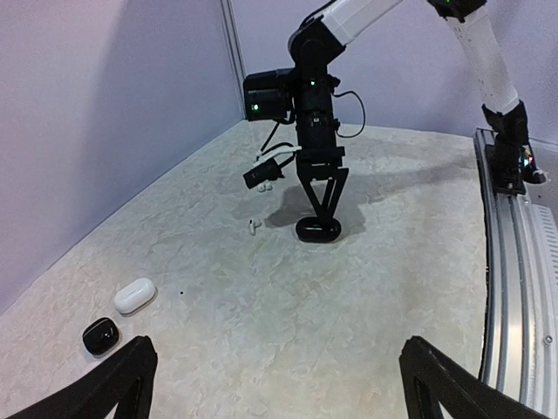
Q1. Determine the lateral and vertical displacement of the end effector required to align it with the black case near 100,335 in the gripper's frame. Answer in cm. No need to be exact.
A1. Left by 23 cm, down by 20 cm.

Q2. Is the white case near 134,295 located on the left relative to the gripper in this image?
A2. Yes.

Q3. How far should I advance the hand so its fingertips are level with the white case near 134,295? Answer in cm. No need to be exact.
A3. About 22 cm.

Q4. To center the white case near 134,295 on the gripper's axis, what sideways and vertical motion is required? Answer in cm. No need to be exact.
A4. Left by 20 cm, down by 18 cm.

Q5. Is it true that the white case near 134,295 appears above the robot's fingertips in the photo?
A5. Yes.

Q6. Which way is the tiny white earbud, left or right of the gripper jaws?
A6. Left.

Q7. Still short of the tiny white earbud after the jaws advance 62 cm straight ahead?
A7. No.

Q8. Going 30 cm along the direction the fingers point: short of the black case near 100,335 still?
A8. No.

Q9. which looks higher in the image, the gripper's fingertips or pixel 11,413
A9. The gripper's fingertips.

